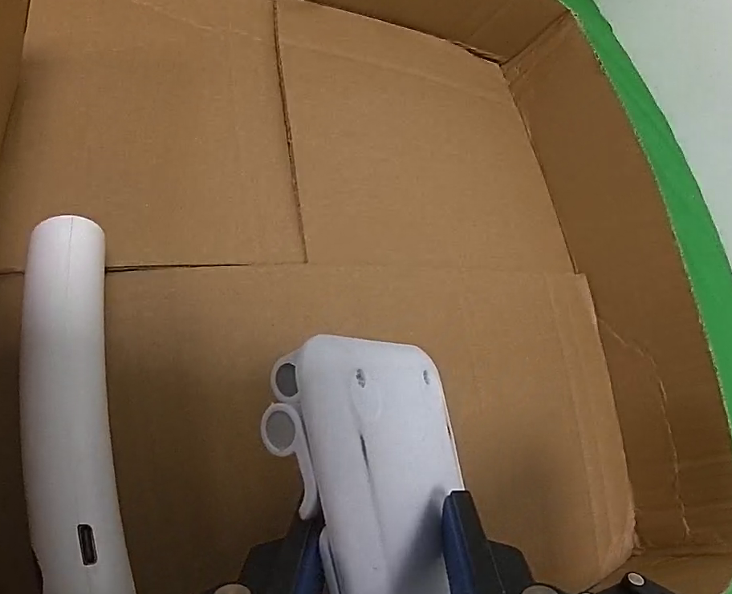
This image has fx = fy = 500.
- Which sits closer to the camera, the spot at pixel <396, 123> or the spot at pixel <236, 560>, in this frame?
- the spot at pixel <236, 560>
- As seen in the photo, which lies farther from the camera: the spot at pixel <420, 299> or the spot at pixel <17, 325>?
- the spot at pixel <420, 299>
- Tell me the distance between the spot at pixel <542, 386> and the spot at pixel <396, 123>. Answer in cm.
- 15.2 centimeters
